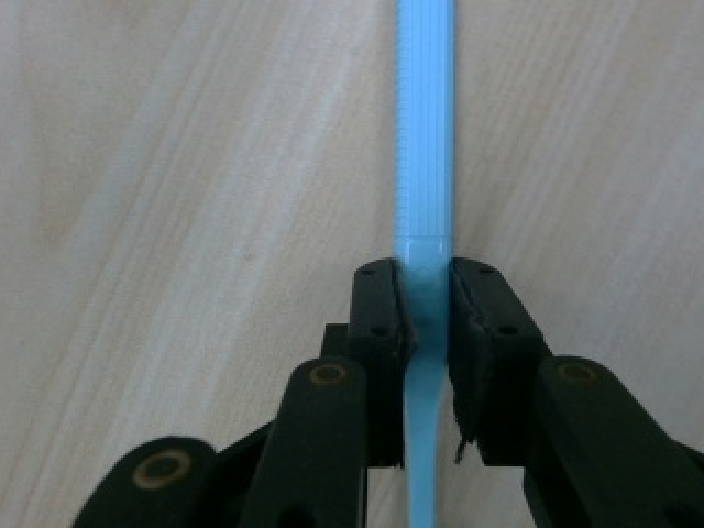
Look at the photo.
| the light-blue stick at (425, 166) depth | 9.4 cm. |
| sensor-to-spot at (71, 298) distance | 12.7 cm. |
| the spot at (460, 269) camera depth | 9.1 cm. |
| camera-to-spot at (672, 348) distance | 10.8 cm. |
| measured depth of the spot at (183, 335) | 12.4 cm. |
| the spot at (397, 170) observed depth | 11.0 cm. |
